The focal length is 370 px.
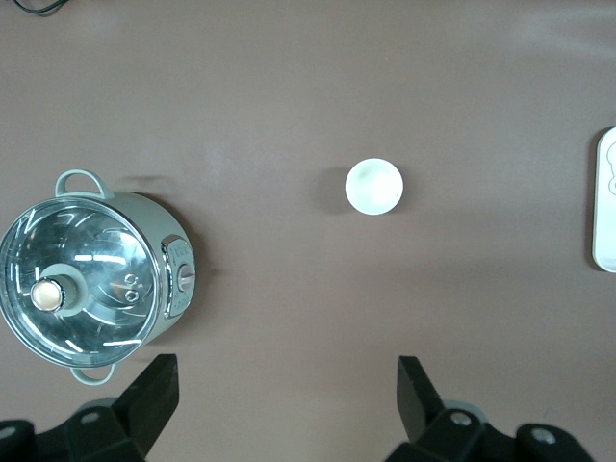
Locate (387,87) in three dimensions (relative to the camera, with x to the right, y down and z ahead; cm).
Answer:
(11.7, -22.7, 57.0)

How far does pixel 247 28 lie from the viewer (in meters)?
0.577

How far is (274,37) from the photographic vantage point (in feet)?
1.887

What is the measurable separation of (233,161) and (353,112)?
20.6cm

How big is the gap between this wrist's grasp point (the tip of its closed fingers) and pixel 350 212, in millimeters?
450

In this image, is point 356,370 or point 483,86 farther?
point 356,370

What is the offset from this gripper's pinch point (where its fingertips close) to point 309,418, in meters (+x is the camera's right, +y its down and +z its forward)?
(0.008, 0.255, 0.479)

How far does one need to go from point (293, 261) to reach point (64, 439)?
20.32 inches

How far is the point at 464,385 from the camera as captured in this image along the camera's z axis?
61.4 centimetres

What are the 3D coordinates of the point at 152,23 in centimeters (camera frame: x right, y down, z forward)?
(-25.2, -33.7, 58.9)

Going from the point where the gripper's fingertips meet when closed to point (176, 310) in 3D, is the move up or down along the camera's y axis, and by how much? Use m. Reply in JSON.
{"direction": "down", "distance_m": 0.049}

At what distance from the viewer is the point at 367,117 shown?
0.578 meters

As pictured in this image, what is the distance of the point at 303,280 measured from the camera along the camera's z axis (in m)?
0.616

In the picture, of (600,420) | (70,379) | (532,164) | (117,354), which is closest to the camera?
(117,354)

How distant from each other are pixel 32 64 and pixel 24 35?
0.154 feet

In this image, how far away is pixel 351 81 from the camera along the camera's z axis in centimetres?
57.4

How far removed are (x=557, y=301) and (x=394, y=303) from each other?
257 mm

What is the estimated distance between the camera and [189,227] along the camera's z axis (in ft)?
2.041

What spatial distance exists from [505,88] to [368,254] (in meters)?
0.326

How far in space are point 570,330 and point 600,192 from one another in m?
0.221

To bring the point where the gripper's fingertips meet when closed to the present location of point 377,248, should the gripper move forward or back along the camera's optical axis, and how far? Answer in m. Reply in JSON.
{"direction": "forward", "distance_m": 0.436}

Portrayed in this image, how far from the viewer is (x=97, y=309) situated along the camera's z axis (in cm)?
56.1

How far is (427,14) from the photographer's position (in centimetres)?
55.4

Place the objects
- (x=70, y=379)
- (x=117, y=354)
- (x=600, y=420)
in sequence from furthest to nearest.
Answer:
(x=70, y=379), (x=600, y=420), (x=117, y=354)

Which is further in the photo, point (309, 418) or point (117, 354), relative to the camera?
point (309, 418)

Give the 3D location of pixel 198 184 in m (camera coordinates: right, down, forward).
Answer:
(-0.184, -0.084, 0.612)
